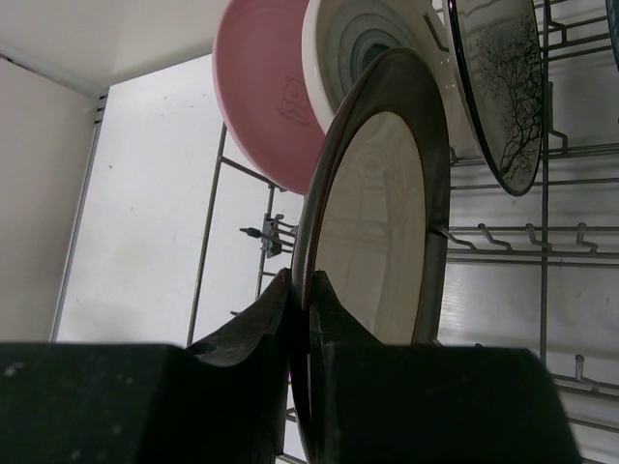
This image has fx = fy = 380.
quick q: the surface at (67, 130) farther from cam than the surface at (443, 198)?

yes

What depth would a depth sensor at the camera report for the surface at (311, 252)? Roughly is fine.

around 116 millimetres

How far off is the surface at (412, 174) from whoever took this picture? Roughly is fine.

around 240 millimetres

